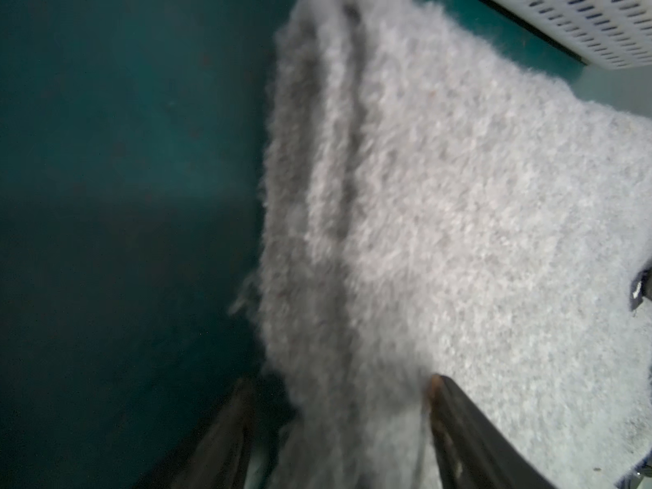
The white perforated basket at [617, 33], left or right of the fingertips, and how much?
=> Something like 13.1 cm right.
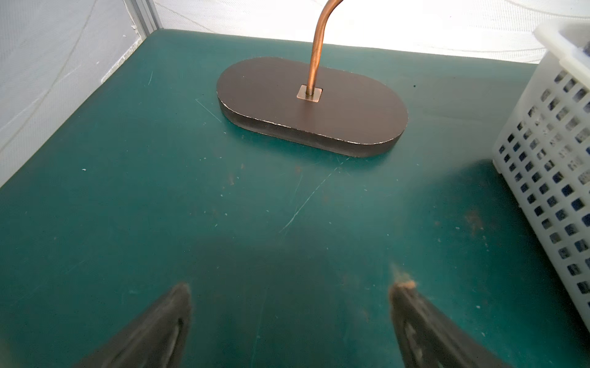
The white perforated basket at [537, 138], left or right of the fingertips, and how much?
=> Something like 19.1 cm right.
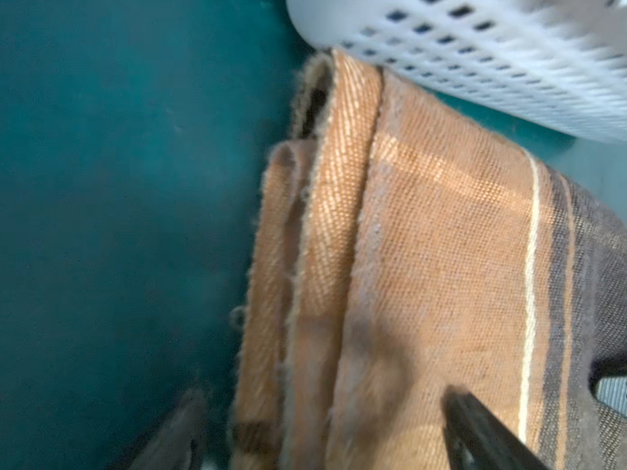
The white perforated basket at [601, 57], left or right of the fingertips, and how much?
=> Something like 9.0 cm right.
